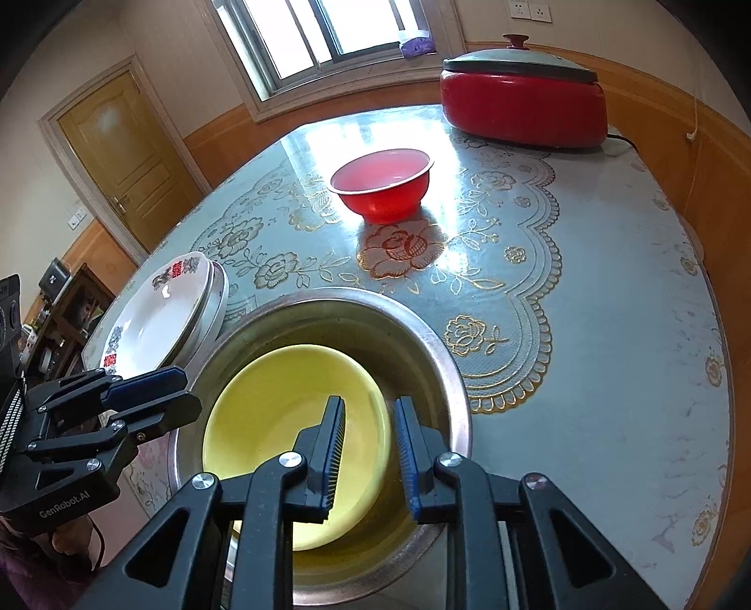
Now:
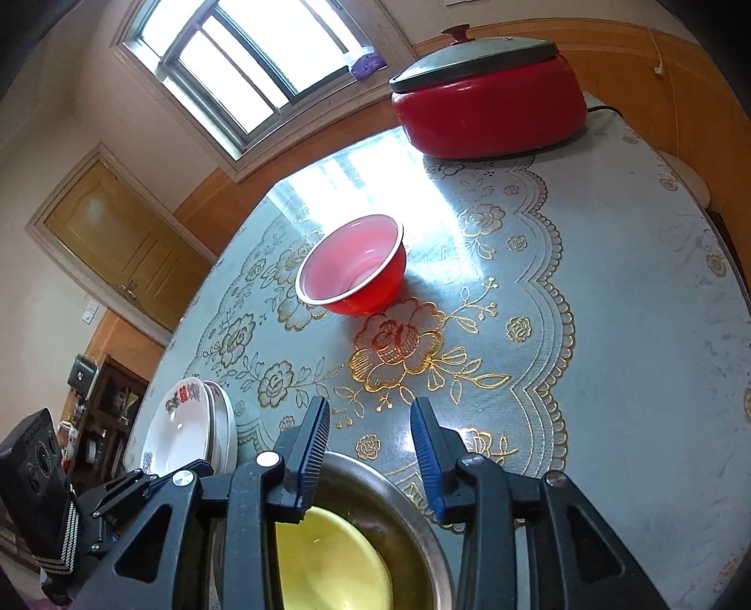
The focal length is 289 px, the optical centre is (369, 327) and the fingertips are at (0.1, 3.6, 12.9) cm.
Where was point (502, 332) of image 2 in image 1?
[501, 254]
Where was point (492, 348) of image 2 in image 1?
[491, 262]
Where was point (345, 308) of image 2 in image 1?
[364, 207]
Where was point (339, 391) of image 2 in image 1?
[343, 275]
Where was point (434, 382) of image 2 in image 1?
[437, 277]
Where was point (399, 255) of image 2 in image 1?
[423, 180]
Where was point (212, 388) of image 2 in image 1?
[212, 263]
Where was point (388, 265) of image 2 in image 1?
[415, 180]
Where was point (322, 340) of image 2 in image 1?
[332, 239]
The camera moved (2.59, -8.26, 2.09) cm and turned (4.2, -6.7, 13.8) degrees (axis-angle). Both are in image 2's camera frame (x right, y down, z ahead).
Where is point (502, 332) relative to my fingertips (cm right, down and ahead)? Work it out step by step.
In image 1: (501, 254)
Lens distortion: too large to triangulate
Depth by eye ≈ 20.4 cm
Right of the camera ≈ 10.2 cm
Down from the camera ≈ 0.4 cm
From the fingertips = (right, down, depth) - fingertips = (10.2, 0.4, 20.4) - (0.1, 3.6, 12.9) = (10.1, -3.2, 7.5) cm
Between the fingers? no
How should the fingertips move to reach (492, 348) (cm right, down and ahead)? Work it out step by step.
In image 1: (491, 262)
Lens distortion: too large to triangulate
Depth by eye ≈ 20.2 cm
Right of the camera ≈ 9.2 cm
Down from the camera ≈ 1.6 cm
From the fingertips = (right, down, depth) - fingertips = (9.2, 1.6, 20.2) - (0.1, 3.6, 12.9) = (9.1, -2.0, 7.3) cm
Between the fingers? no
